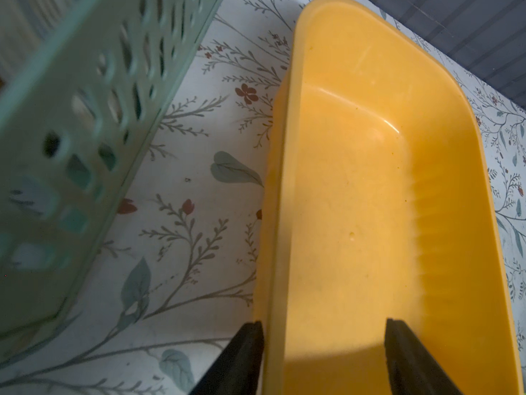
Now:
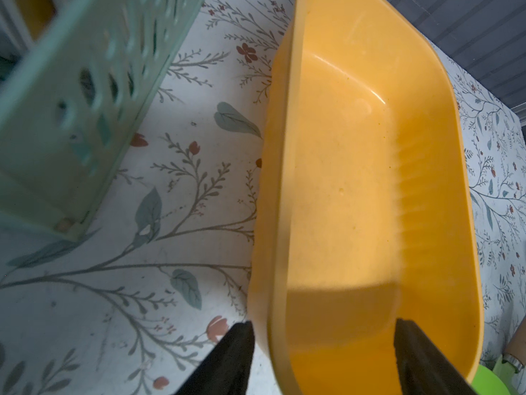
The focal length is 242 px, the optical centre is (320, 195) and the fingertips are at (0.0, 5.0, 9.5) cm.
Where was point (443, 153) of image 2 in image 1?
[465, 185]
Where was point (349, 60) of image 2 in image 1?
[357, 90]
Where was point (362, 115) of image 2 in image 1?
[374, 146]
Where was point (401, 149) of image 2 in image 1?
[418, 181]
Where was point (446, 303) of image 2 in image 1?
[478, 363]
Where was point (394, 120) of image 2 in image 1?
[409, 148]
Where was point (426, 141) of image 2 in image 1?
[445, 172]
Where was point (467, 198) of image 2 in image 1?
[494, 228]
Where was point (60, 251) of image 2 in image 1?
[35, 345]
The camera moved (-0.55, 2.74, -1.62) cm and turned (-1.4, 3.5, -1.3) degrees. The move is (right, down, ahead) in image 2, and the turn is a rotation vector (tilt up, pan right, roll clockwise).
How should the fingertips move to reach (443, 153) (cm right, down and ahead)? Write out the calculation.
Same point in image 1: (465, 185)
Lens distortion: small, but non-square pixels can throw off triangulation
Depth ≈ 21.3 cm
Right of the camera ≈ 10.8 cm
Down from the camera ≈ -3.4 cm
From the fingertips = (right, down, depth) − fingertips = (10.8, -3.4, 21.3) − (0.0, 5.0, 9.5) = (10.8, -8.4, 11.8) cm
Between the fingers? no
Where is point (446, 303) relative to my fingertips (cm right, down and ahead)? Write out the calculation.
Same point in image 1: (478, 363)
Lens distortion: small
Without the rotation = (478, 363) rotated by (1.4, -3.5, 1.3) degrees = (452, 352)
Parallax in y = 352 − 303 = 49 px
Pixels from centre = 352 − 195 = 157 px
Depth = (focal length × move down − pixels from centre × move ahead) / parallax = (242 × 2.74 − 157 × (-1.62)) / 49 = (663.08 − (-254.34)) / 49 = 917.42 / 49 = 18.7 cm
Right of the camera ≈ 9.8 cm
Down from the camera ≈ 7.8 cm
From the fingertips = (right, down, depth) − fingertips = (9.8, 7.8, 18.7) − (0.0, 5.0, 9.5) = (9.8, 2.8, 9.2) cm
Between the fingers? no
